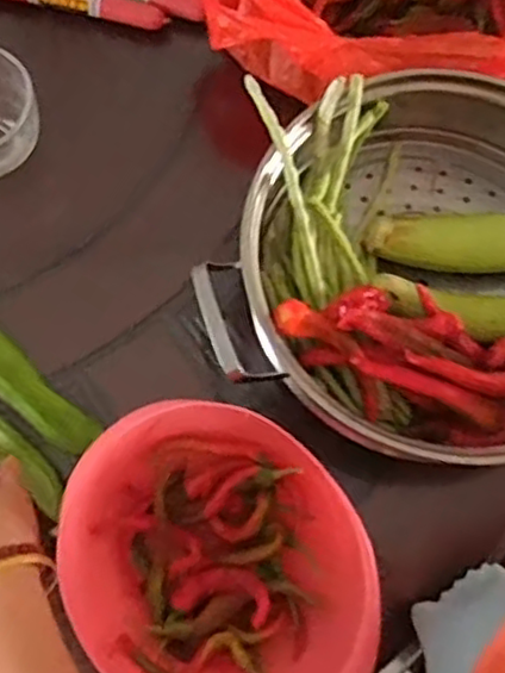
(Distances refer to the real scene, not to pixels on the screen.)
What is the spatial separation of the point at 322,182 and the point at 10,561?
34.5 centimetres

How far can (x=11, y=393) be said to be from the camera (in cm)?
58.9

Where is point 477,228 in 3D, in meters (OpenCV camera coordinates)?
(0.178, -0.089, 0.614)

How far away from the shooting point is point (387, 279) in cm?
59.6

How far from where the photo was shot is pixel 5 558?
44.6cm

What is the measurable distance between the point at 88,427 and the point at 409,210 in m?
0.321

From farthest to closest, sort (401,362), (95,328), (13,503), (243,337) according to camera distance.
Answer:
1. (95,328)
2. (243,337)
3. (401,362)
4. (13,503)

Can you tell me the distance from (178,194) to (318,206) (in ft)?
0.611

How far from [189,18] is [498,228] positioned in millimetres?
336

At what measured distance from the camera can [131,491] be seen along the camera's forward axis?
542mm

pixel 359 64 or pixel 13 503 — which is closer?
pixel 13 503

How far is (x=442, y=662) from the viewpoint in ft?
1.676

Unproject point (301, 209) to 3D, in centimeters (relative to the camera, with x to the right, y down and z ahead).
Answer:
(3.7, -9.8, 57.2)

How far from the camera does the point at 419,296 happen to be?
583 millimetres

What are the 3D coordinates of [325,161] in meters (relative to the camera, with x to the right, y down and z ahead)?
(0.057, -0.140, 0.597)

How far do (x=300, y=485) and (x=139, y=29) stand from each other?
1.447 ft

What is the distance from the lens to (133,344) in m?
0.628

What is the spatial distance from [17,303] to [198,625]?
1.067 ft

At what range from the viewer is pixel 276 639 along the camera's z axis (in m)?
0.529

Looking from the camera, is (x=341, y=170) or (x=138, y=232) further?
(x=138, y=232)

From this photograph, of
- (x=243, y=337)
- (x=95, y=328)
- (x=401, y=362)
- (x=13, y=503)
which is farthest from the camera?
(x=95, y=328)

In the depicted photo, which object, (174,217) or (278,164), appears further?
(174,217)

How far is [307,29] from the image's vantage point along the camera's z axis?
57.9cm
